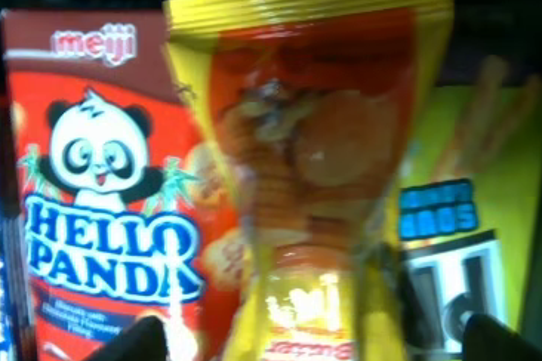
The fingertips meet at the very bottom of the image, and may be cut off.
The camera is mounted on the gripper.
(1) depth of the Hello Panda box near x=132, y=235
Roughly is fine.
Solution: About 132 mm.
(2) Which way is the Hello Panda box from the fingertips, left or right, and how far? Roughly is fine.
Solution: Left 48 mm.
